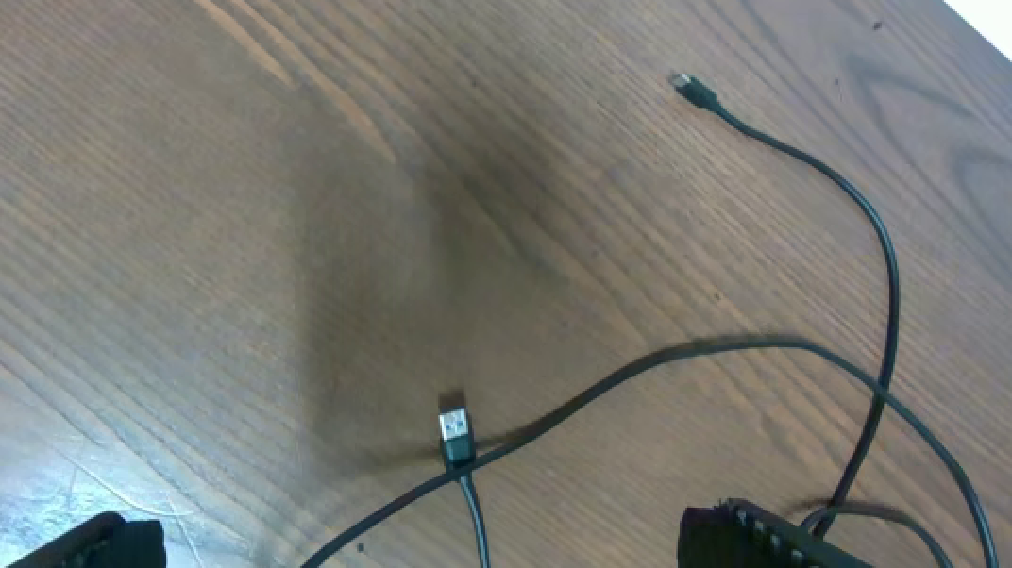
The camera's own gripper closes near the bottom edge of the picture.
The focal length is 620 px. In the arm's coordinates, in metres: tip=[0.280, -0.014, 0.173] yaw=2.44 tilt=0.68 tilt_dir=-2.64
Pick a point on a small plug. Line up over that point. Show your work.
Small plug: pixel (699, 95)
Spot straight below the gripper: (301, 466)
Offset right in the picture ≈ 0.216 m
Offset up in the picture ≈ 0.209 m
Picture right, in the arm's axes = (cos(yaw), sin(yaw)) = (cos(2.44), sin(2.44)) = (-0.764, 0.645)
Picture up, in the arm's axes = (-sin(yaw), cos(yaw)) = (-0.645, -0.764)
Move = offset right × picture right + offset up × picture up = 0.216 × (-0.764, 0.645) + 0.209 × (-0.645, -0.764) = (-0.300, -0.020) m
Target = tip + move = (0.280, -0.014) + (-0.300, -0.020) = (-0.020, -0.034) m
Length of the move = √((-0.300)² + (-0.020)²) = 0.301 m
Lined up before moving (within 0.02 m)? 0.301 ≥ 0.02, so no
